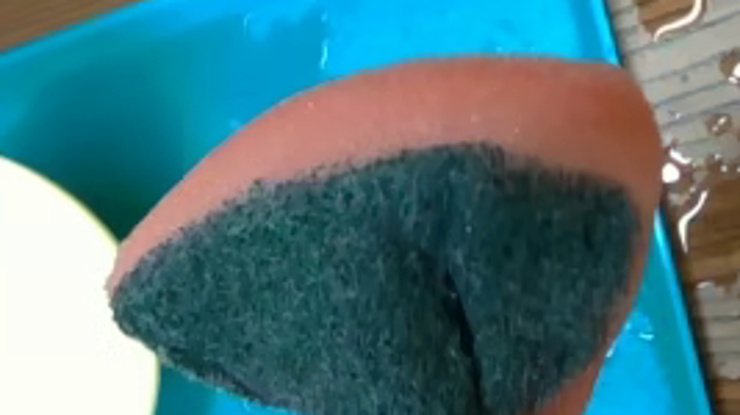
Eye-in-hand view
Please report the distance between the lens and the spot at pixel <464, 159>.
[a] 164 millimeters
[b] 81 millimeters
[b]
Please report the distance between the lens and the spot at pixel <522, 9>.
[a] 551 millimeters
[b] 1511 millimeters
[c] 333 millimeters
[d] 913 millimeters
[c]
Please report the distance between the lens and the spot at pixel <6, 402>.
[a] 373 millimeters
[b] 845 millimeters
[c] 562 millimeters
[a]
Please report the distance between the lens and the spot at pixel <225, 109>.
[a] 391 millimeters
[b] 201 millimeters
[a]
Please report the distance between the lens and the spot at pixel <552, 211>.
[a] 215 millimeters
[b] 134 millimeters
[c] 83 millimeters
[c]
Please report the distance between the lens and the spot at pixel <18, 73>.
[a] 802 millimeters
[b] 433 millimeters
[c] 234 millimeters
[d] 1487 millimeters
[b]
